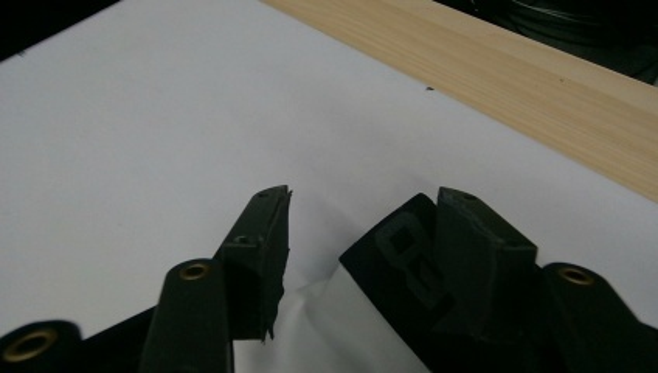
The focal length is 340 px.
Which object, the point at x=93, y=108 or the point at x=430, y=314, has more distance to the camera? the point at x=93, y=108
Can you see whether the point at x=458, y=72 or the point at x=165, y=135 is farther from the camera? the point at x=458, y=72
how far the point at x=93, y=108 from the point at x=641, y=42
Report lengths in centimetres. 158.1 centimeters
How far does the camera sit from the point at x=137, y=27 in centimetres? 20.7 centimeters
